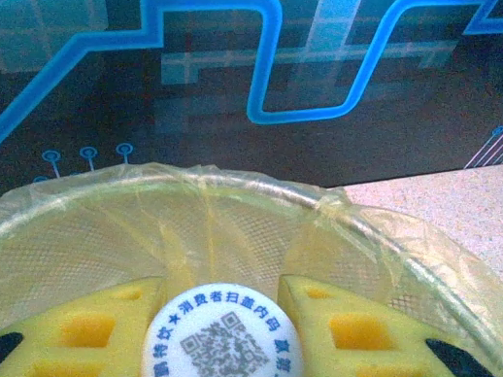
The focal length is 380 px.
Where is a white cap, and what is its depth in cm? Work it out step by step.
Position in the image: (218, 346)
Edge pixels: (146, 336), (297, 336)
Size in the image = 297 - 146 = 151 px
Actual size ≈ 2.7 cm
Depth = focal length · actual size / size in the image = 380 · 2.7 / 151 = 6.8 cm
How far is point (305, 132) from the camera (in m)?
0.445
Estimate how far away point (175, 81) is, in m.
0.348
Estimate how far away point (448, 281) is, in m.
0.162
